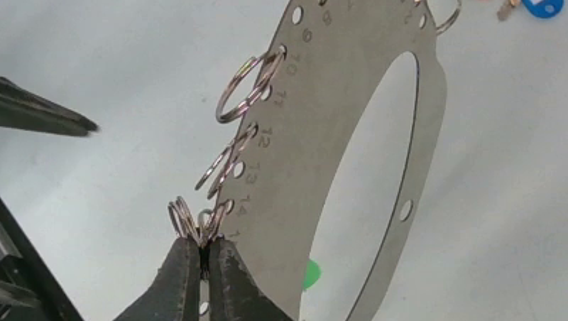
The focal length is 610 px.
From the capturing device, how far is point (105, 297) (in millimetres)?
474

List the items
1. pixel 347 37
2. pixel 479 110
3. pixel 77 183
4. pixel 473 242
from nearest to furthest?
pixel 347 37, pixel 473 242, pixel 479 110, pixel 77 183

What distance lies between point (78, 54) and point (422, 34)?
43.8cm

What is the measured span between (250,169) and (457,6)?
352 mm

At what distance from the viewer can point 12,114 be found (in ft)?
0.756

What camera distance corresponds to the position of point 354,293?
16.36 inches

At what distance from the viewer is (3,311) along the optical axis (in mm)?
493

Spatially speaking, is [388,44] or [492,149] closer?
[388,44]

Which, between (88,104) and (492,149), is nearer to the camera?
(492,149)

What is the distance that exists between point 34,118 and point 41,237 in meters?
0.317

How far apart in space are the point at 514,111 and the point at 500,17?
7.1 cm

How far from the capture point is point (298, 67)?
0.152 metres

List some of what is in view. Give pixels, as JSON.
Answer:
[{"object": "keyring", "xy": [298, 118]}]

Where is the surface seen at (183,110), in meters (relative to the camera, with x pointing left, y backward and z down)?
(0.085, -0.506, -0.042)

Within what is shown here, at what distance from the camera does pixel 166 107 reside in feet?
1.680

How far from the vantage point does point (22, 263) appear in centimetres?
51.0

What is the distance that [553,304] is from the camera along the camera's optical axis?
1.240 feet

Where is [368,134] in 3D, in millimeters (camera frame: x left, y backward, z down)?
(-58, -448, -18)
